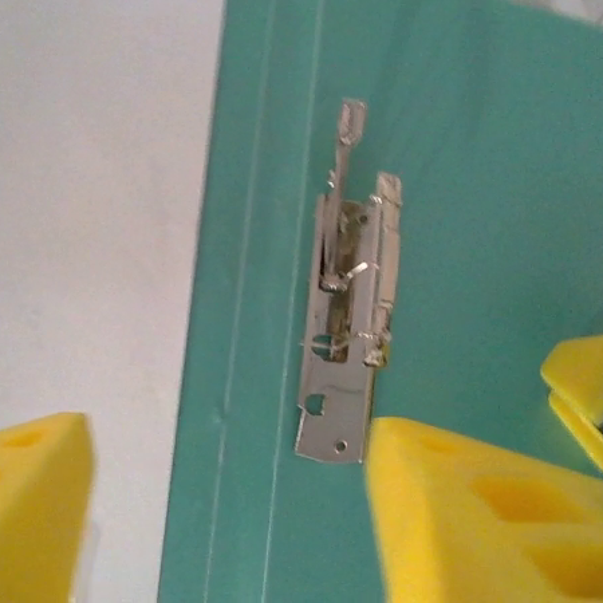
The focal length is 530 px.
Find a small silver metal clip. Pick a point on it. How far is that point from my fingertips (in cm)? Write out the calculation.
Where the fingertips would meet: at (232, 442), depth ≈ 9.5 cm
Small silver metal clip: at (355, 247), depth ≈ 20.5 cm
Ahead = object depth - fingertip depth = 20.5 - 9.5 = 11.0 cm
Right of the fingertips ≈ 4.9 cm
Down from the fingertips ≈ -4.2 cm
Straight-line distance = sqrt(ahead^2 + right^2 + down^2) = sqrt(11.0^2 + 4.9^2 + (-4.2)^2) = 12.8 cm
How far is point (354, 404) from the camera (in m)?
0.200
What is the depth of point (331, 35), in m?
0.216
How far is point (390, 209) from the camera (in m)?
0.209
